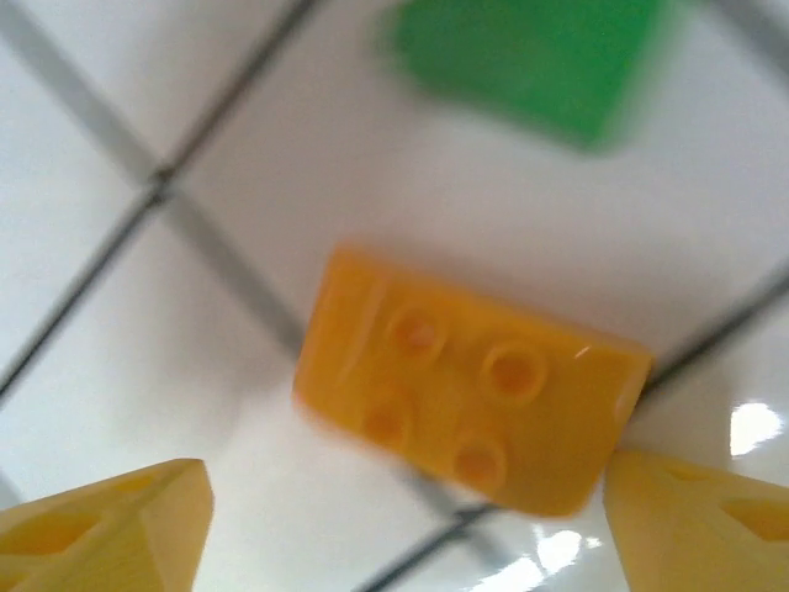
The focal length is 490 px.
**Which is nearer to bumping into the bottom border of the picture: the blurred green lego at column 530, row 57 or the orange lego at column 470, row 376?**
the orange lego

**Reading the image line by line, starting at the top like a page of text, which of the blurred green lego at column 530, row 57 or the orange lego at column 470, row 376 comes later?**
the orange lego

